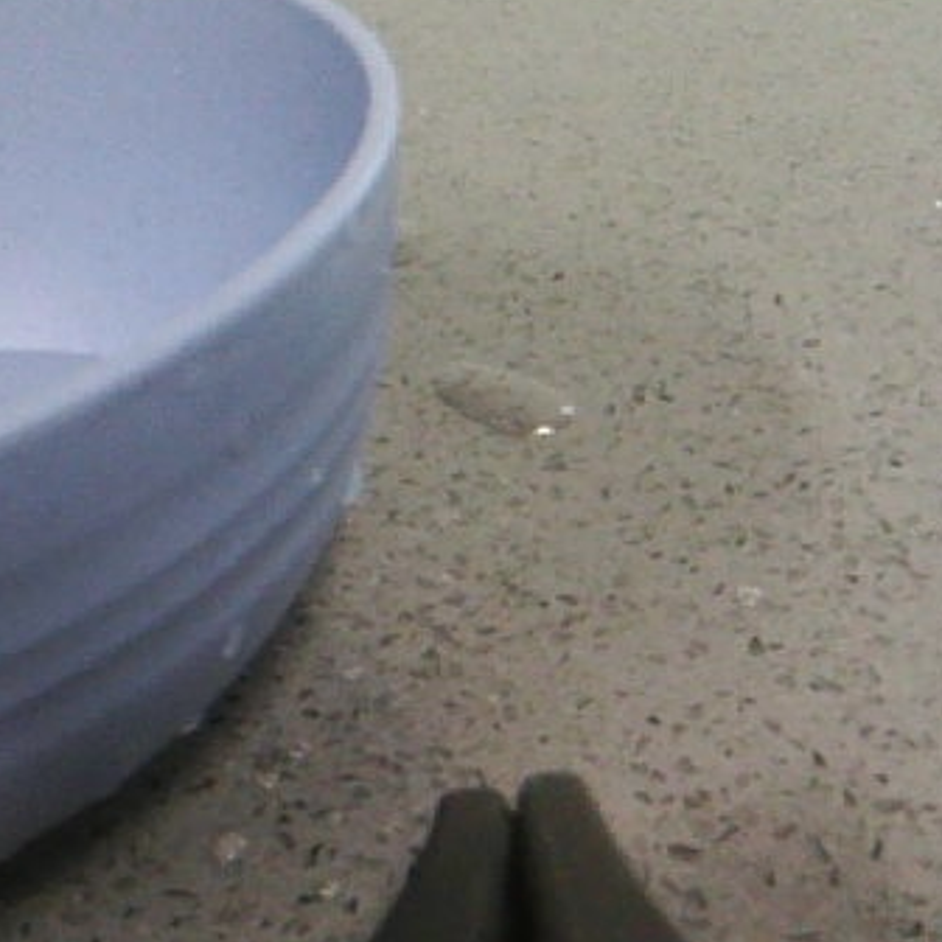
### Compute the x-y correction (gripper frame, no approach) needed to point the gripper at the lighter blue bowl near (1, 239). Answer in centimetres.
Left by 8.6 cm, up by 3.2 cm

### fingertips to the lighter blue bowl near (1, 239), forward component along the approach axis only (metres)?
Approximately 0.137 m

